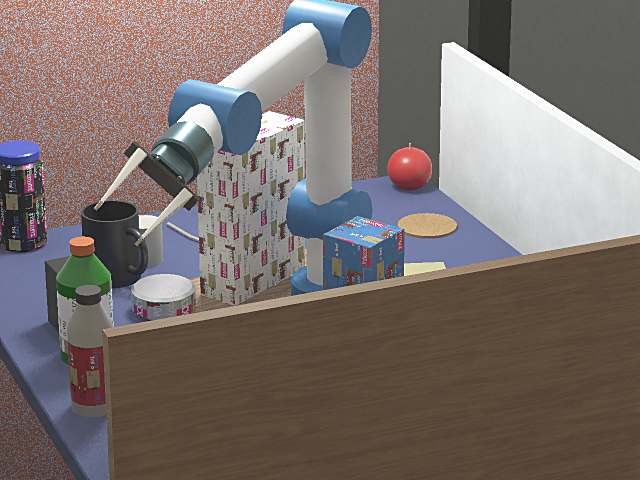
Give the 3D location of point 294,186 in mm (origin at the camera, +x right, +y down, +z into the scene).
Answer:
(-35, -72, 2786)

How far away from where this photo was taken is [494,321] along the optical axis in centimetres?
227.9

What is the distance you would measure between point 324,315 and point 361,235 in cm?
25.5

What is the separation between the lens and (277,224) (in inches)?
109.25

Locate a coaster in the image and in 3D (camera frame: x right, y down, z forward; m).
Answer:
[427, 225], at (0.156, -0.021, 2.986)

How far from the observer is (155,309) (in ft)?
8.811

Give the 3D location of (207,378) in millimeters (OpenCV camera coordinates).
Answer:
(-118, 145, 2161)

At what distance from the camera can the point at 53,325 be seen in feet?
8.801

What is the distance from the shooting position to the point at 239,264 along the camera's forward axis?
8.946ft

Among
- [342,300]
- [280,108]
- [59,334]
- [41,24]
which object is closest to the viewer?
[342,300]

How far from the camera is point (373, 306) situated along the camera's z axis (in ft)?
7.248

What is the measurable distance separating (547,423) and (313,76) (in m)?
0.554

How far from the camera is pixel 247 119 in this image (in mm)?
2493

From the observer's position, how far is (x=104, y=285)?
2.549m

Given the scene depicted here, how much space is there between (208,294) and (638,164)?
59.6 cm

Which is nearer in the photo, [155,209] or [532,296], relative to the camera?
[532,296]

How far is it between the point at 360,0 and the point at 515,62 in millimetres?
2613

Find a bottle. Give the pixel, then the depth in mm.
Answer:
[87,352], 2422 mm

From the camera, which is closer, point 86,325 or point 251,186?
point 86,325
